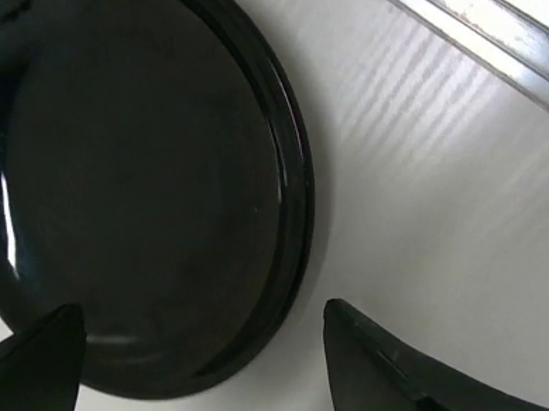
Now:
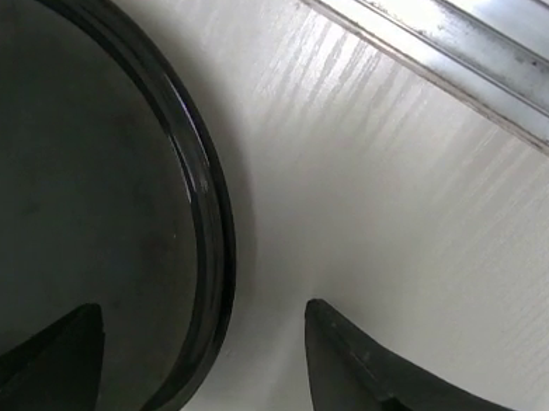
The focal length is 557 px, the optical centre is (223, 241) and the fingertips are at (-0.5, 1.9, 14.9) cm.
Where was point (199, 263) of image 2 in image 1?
[280, 234]
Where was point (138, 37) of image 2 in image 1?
[248, 28]
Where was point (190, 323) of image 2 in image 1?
[262, 290]
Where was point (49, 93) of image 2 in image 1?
[161, 73]
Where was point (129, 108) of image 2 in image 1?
[231, 93]
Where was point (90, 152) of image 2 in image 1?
[190, 130]
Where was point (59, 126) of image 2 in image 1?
[165, 104]
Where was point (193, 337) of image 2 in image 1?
[263, 302]
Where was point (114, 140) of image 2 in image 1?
[214, 120]
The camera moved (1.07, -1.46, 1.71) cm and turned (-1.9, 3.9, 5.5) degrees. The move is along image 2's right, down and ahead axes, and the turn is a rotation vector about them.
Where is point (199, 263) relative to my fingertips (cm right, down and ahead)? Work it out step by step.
In image 1: (280, 234)
Lens distortion: small
Corrected for the turn = (280, 234) rotated by (1.9, -3.9, -5.5) degrees = (240, 212)
Parallax in y = 212 − 263 = -51 px
Pixels from centre = 212 − 241 = -29 px
Depth = (focal length × move down − pixels from centre × move ahead) ÷ parallax = (557 × (-1.46) − (-29) × 1.71) ÷ (-51) = (-813.22 − (-49.59)) ÷ (-51) = -763.63 ÷ (-51) = 15.0 cm
Right of the camera = (x − centre x) × depth ÷ focal length = (199 − 223) × 15.0 ÷ 557 = -0.6 cm
Down from the camera = (y − centre y) × depth ÷ focal length = (263 − 241) × 15.0 ÷ 557 = 0.6 cm
From the fingertips = (right, down, depth) − fingertips = (-0.6, 0.6, 15.0) − (-0.5, 1.9, 14.9) = (-0.1, -1.3, 0.1) cm
Between the fingers? maybe
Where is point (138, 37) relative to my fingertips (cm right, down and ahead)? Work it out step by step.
In image 1: (248, 28)
Lens distortion: small
Corrected for the turn = (248, 28) rotated by (1.9, -3.9, -5.5) degrees = (188, 7)
Parallax in x = 188 − 138 = 50 px
Pixels from centre = 188 − 223 = -35 px
Depth = (focal length × move right − pixels from centre × move ahead) ÷ parallax = (557 × 1.07 − (-35) × 1.71) ÷ 50 = (595.99 − (-59.85)) ÷ 50 = 655.84 ÷ 50 = 13.1 cm
Right of the camera = (x − centre x) × depth ÷ focal length = (138 − 223) × 13.1 ÷ 557 = -2.0 cm
Down from the camera = (y − centre y) × depth ÷ focal length = (37 − 241) × 13.1 ÷ 557 = -4.8 cm
From the fingertips = (right, down, depth) − fingertips = (-2.0, -4.8, 13.1) − (-0.5, 1.9, 14.9) = (-1.5, -6.7, -1.8) cm
Between the fingers? no
